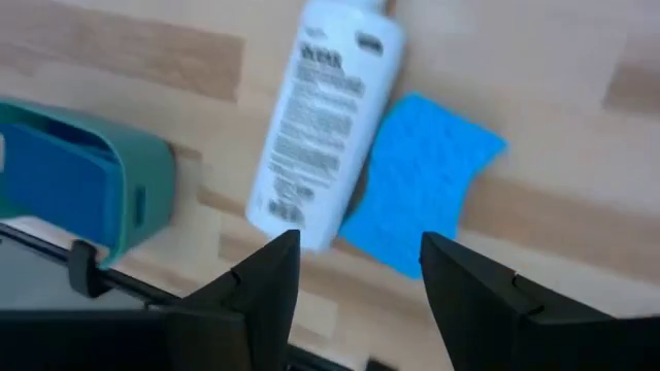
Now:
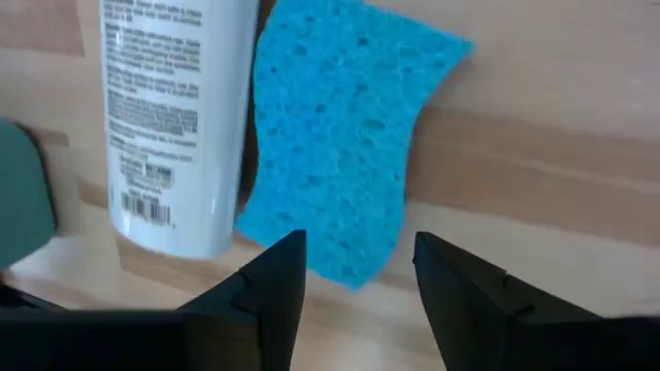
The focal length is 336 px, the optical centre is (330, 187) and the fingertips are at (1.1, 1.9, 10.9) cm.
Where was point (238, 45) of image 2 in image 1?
[371, 124]
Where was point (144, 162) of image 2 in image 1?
[296, 183]
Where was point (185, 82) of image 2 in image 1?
[336, 139]
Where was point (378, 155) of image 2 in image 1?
[448, 198]
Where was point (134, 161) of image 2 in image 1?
[288, 181]
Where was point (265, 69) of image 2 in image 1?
[383, 139]
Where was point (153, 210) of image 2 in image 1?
[292, 215]
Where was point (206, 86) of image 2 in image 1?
[349, 144]
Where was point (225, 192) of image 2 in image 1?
[341, 209]
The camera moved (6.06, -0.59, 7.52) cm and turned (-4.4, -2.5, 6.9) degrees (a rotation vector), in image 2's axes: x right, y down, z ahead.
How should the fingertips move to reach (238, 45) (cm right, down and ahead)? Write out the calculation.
Same point in image 1: (371, 124)
Lens distortion: small
Corrected for the turn = (371, 124) rotated by (4.4, 2.5, -6.9) degrees = (377, 91)
Parallax in x = 377 − 238 = 139 px
Pixels from centre = 377 − 330 = 47 px
Depth = (focal length × move right − pixels from centre × move ahead) / parallax = (336 × 6.06 − 47 × 7.52) / 139 = (2036.16 − 353.44) / 139 = 1682.72 / 139 = 12.1 cm
Right of the camera = (x − centre x) × depth / focal length = (238 − 330) × 12.1 / 336 = -3.3 cm
Down from the camera = (y − centre y) × depth / focal length = (45 − 187) × 12.1 / 336 = -5.1 cm
From the fingertips = (right, down, depth) − fingertips = (-3.3, -5.1, 12.1) − (1.1, 1.9, 10.9) = (-4.4, -7.0, 1.2) cm
Between the fingers? no
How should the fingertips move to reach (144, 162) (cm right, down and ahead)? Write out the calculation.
Same point in image 1: (296, 183)
Lens distortion: small
Corrected for the turn = (296, 183) rotated by (4.4, 2.5, -6.9) degrees = (309, 160)
Parallax in x = 309 − 144 = 165 px
Pixels from centre = 309 − 330 = -21 px
Depth = (focal length × move right − pixels from centre × move ahead) / parallax = (336 × 6.06 − (-21) × 7.52) / 165 = (2036.16 − (-157.92)) / 165 = 2194.08 / 165 = 13.3 cm
Right of the camera = (x − centre x) × depth / focal length = (144 − 330) × 13.3 / 336 = -7.4 cm
Down from the camera = (y − centre y) × depth / focal length = (162 − 187) × 13.3 / 336 = -1.0 cm
From the fingertips = (right, down, depth) − fingertips = (-7.4, -1.0, 13.3) − (1.1, 1.9, 10.9) = (-8.5, -2.9, 2.4) cm
Between the fingers? no
